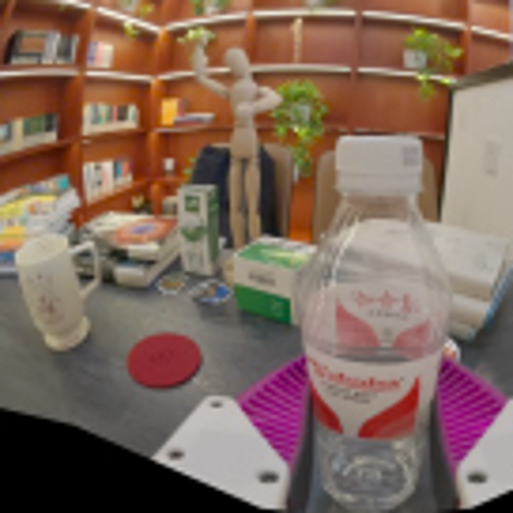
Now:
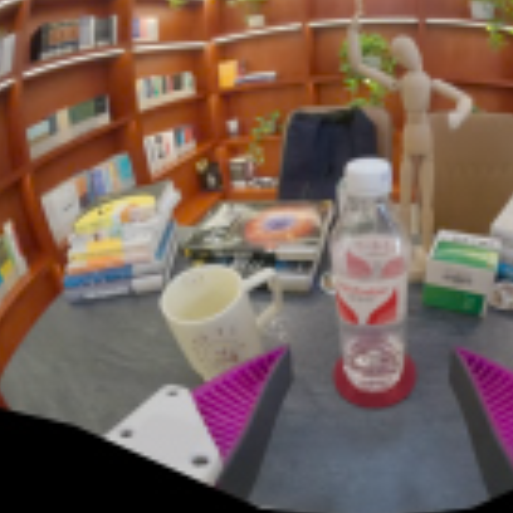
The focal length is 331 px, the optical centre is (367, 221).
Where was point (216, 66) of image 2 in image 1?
[160, 102]
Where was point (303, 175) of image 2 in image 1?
hidden
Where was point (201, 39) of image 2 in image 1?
[149, 73]
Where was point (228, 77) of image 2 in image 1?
[169, 115]
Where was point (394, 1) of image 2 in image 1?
[331, 50]
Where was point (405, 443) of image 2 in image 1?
[161, 423]
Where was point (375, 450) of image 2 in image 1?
[134, 421]
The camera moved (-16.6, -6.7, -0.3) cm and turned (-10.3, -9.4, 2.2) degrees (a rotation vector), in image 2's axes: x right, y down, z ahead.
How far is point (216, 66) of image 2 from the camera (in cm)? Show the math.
Match in image 1: (160, 102)
Lens distortion: too large to triangulate
Depth ≈ 212.3 cm
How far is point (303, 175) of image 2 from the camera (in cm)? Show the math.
Match in image 1: hidden, so can't triangulate
Depth ≈ 105.5 cm
